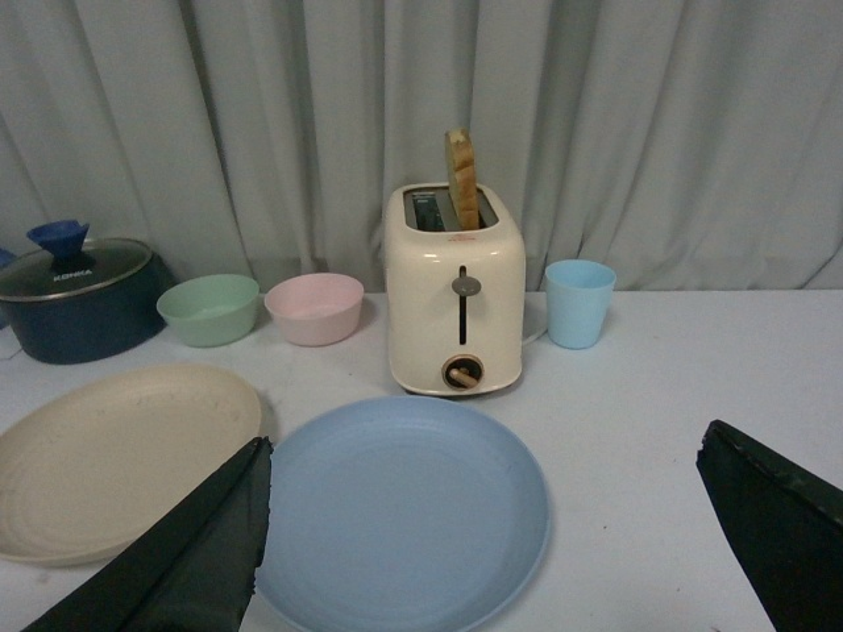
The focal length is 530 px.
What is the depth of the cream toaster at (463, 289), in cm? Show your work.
Real size ≈ 12.5 cm
Edges: (386, 289), (523, 289)
Size in the image = 523 − 386 = 137 px
Distance from the camera = focal length × real size ÷ size in the image = 530 × 12.5 ÷ 137 = 48.4 cm
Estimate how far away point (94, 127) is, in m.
0.58
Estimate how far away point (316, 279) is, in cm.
66.8
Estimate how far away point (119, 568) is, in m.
0.07
